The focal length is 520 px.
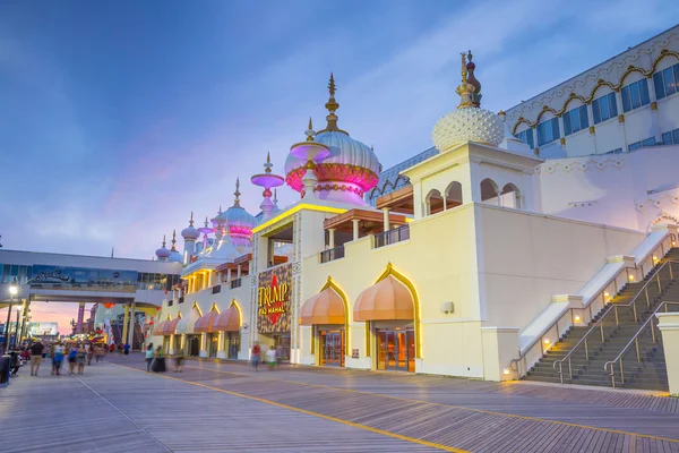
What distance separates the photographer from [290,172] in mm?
32344

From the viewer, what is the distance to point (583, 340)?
50.3 feet

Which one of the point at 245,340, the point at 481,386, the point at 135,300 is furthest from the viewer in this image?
the point at 135,300

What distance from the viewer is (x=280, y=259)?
3662cm

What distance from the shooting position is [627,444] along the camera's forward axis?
6250mm

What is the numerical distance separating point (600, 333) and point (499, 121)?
8.43 meters

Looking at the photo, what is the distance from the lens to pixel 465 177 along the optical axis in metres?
18.5

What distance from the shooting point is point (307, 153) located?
29.3 metres

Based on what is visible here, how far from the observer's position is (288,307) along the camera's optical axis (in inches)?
1090

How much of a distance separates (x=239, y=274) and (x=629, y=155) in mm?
25226

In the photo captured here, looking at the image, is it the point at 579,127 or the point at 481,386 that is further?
the point at 579,127

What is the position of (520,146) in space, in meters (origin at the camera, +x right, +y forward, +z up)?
(10.04, 29.03, 4.44)

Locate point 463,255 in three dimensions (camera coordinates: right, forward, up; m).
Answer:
(4.03, 16.98, -0.94)

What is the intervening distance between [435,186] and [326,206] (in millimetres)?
9047

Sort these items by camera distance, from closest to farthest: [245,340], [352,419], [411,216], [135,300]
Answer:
[352,419] < [411,216] < [245,340] < [135,300]

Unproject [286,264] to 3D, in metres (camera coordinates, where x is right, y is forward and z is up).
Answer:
(-2.89, 28.66, -2.08)

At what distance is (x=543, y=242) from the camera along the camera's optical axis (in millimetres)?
18531

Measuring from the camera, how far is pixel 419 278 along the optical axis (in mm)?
18906

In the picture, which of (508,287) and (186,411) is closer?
(186,411)

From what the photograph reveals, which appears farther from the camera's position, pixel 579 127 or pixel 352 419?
pixel 579 127

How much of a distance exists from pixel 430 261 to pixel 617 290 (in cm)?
728

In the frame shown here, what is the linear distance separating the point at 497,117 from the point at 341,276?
9.53 metres

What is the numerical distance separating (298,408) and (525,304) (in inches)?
403
